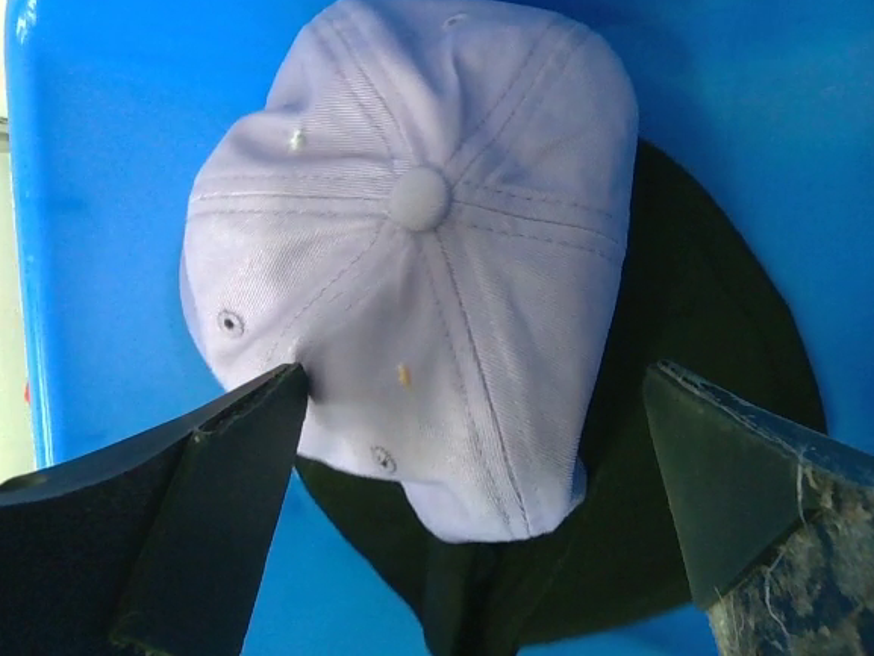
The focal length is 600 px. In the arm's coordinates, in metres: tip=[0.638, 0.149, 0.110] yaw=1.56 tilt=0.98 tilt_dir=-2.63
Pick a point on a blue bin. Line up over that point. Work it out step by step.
Blue bin: at (838, 109)
Spot straight below the gripper: (475, 373)
Error right in the image ~ 0.068 m
Error up in the image ~ 0.074 m
Image right, in the arm's axes = (cos(yaw), sin(yaw)) = (cos(1.56), sin(1.56)) = (0.011, 1.000)
Image up, in the arm's axes = (-sin(yaw), cos(yaw)) = (-1.000, 0.011)
Move = error right * image right + error up * image up = 0.068 * (0.011, 1.000) + 0.074 * (-1.000, 0.011) = (-0.073, 0.069) m
Goal = tip + move = (0.638, 0.149) + (-0.073, 0.069) = (0.565, 0.218) m
Distance to move = sqrt((-0.073)**2 + 0.069**2) = 0.100 m
Lined up already (within 0.02 m)? 0.100 >= 0.02, so no
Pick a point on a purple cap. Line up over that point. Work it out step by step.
Purple cap: at (418, 247)
Spot straight below the gripper: (475, 373)
Error right in the image ~ -0.011 m
Error up in the image ~ 0.032 m
Image right, in the arm's axes = (cos(yaw), sin(yaw)) = (cos(1.56), sin(1.56)) = (0.011, 1.000)
Image up, in the arm's axes = (-sin(yaw), cos(yaw)) = (-1.000, 0.011)
Move = error right * image right + error up * image up = -0.011 * (0.011, 1.000) + 0.032 * (-1.000, 0.011) = (-0.032, -0.011) m
Goal = tip + move = (0.638, 0.149) + (-0.032, -0.011) = (0.606, 0.138) m
Distance to move = sqrt((-0.032)**2 + (-0.011)**2) = 0.034 m
Lined up already (within 0.02 m)? 0.034 >= 0.02, so no
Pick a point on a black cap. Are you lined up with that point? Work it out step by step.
Black cap: at (700, 353)
Spot straight below the gripper: (475, 373)
Error right in the image ~ 0.032 m
Error up in the image ~ -0.002 m
Image right, in the arm's axes = (cos(yaw), sin(yaw)) = (cos(1.56), sin(1.56)) = (0.011, 1.000)
Image up, in the arm's axes = (-sin(yaw), cos(yaw)) = (-1.000, 0.011)
Move = error right * image right + error up * image up = 0.032 * (0.011, 1.000) + (-0.002) * (-1.000, 0.011) = (0.002, 0.032) m
Goal = tip + move = (0.638, 0.149) + (0.002, 0.032) = (0.640, 0.181) m
Distance to move = sqrt(0.002**2 + 0.032**2) = 0.032 m
Lined up (within 0.02 m)? 0.032 >= 0.02, so no
